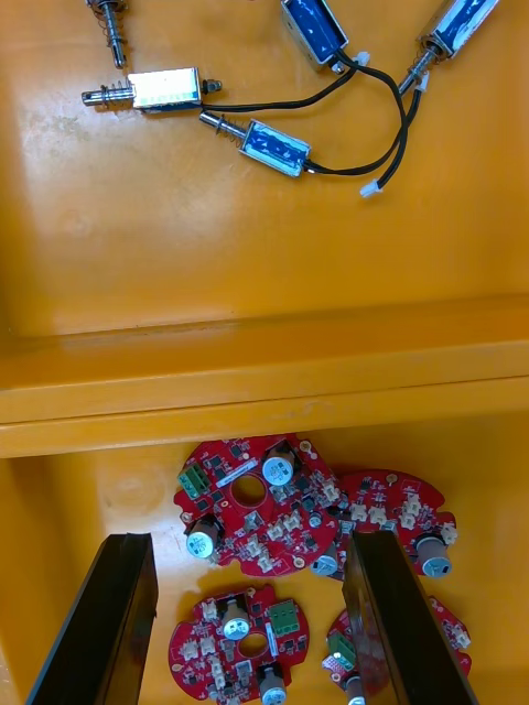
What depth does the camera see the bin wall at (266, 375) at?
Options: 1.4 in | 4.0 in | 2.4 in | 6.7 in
6.7 in
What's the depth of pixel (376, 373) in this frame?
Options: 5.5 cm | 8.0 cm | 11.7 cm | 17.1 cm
17.1 cm
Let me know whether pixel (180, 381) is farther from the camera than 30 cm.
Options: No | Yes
No
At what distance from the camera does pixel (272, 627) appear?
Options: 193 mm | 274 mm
274 mm
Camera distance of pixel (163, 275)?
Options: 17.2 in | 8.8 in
8.8 in
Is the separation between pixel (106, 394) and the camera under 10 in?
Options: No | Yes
Yes
